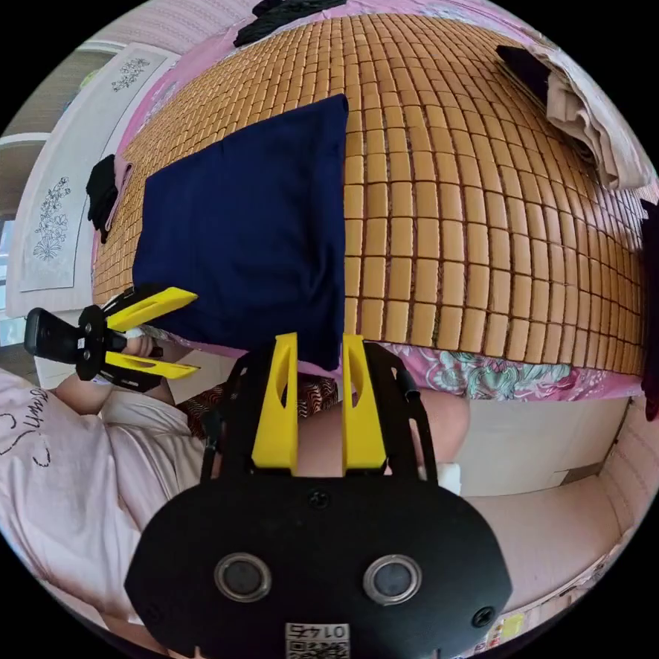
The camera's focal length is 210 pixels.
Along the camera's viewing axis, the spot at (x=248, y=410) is 7 cm out.
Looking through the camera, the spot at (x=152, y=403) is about 30 cm away.
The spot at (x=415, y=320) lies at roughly 16 cm from the camera.
